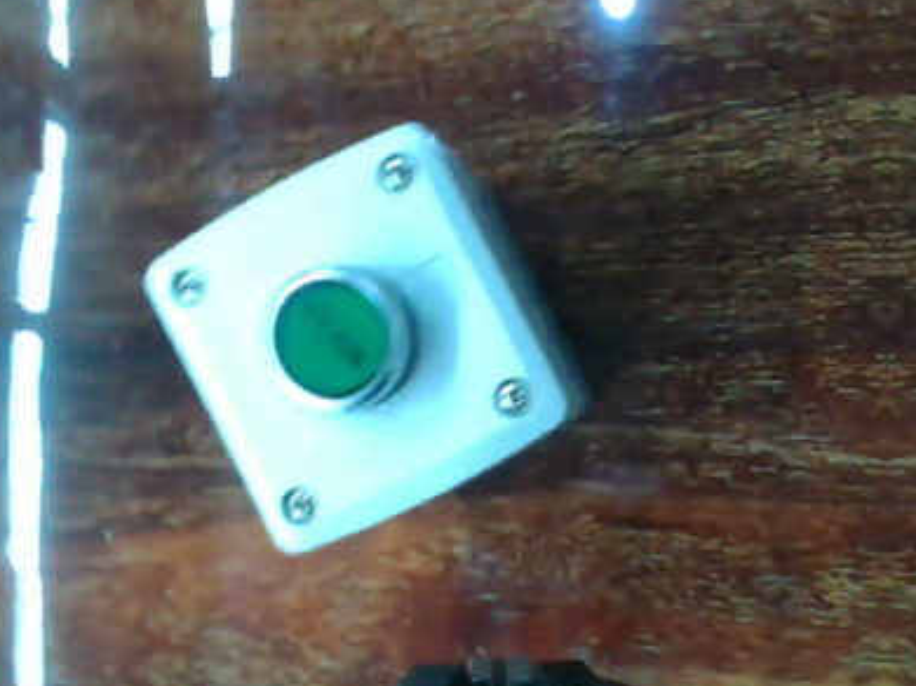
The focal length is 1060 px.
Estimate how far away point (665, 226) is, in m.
0.283
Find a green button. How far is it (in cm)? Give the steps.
Location: (329, 320)
Opposite edges: (288, 298), (370, 379)
Size in pixels = √((370 − 288)² + (379 − 298)²) = 115 px
Actual size ≈ 2.3 cm
Distance from the camera = focal length × actual size / size in pixels = 1060 × 2.3 / 115 = 21.2 cm
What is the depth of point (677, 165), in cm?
28.2
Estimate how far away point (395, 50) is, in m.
0.292
